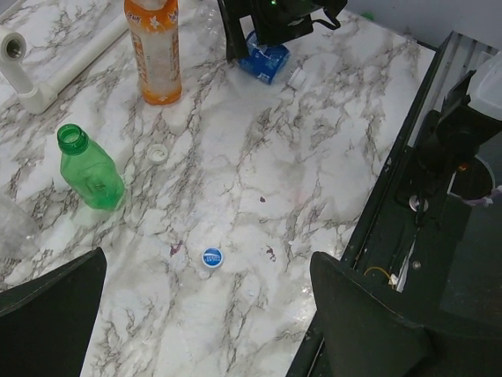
(1) For a viewer looking at a mirror reflection of this photo, which item sits on the right-hand side, the cap at 213,257 or the green bottle at 88,167?
(A) the green bottle
(B) the cap
Solution: A
(2) Would moving the cap at 213,257 rightward in the camera view bring it horizontally closer to the green bottle at 88,167?
(A) no
(B) yes
Solution: A
(3) To move the orange bottle at 152,18 off the picture by the shortest route, should it be slid left or right?
(A) left
(B) right
Solution: A
